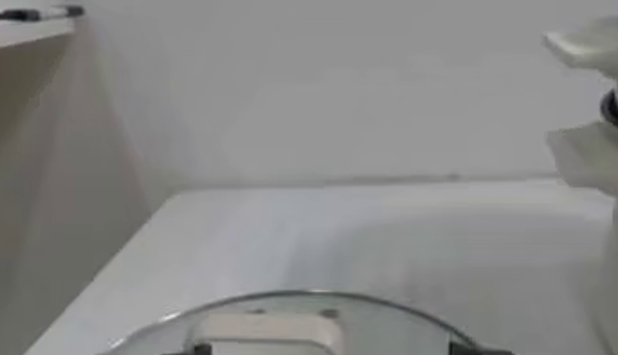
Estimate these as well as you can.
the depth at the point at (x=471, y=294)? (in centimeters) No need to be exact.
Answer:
45cm
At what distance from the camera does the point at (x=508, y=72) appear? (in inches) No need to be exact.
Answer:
26in
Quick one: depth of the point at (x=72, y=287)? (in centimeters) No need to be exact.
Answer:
83cm
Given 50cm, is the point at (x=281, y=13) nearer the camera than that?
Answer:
nope
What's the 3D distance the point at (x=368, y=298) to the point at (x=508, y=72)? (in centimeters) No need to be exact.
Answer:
34cm
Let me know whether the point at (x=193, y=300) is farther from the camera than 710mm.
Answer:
nope
